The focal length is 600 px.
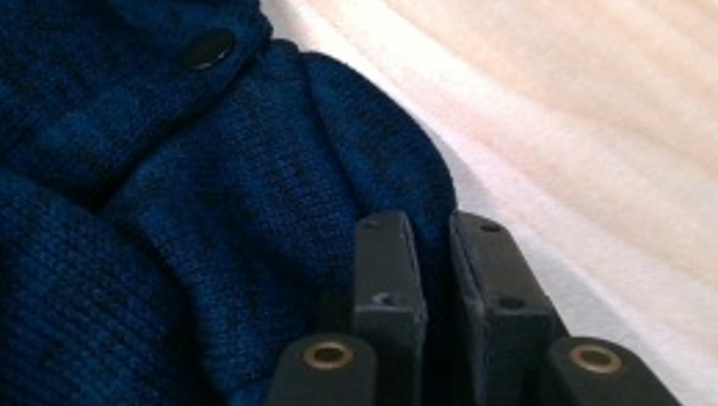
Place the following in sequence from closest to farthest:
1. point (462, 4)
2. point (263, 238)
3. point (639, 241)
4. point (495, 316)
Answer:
point (495, 316), point (263, 238), point (639, 241), point (462, 4)

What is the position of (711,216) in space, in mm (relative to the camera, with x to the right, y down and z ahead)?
(71, 3, 120)

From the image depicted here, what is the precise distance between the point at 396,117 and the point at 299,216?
27 mm

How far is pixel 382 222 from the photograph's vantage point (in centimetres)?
9.4

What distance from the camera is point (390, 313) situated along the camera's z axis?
0.241ft

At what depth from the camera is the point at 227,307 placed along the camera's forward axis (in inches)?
3.59

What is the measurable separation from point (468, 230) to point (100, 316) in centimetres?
5.7

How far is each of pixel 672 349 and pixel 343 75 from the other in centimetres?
8.1

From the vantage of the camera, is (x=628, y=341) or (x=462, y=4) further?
(x=462, y=4)

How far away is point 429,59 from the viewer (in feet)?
0.455

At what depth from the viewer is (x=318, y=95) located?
0.370 feet

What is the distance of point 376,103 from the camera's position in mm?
111

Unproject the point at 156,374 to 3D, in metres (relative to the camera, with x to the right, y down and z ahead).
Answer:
(-0.030, 0.025, 0.088)

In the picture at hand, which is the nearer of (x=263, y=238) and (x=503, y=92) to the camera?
(x=263, y=238)

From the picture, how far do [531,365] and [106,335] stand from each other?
6.1cm

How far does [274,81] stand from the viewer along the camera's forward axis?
0.115 meters

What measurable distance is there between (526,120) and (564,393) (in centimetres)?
8.1

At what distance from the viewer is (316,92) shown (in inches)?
4.48

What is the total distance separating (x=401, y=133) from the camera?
0.354 ft

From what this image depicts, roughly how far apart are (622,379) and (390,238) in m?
0.037

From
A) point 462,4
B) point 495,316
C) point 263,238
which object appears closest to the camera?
point 495,316

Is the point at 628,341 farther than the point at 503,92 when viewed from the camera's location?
No

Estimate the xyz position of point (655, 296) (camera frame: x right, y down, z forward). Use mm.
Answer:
(58, 18, 116)
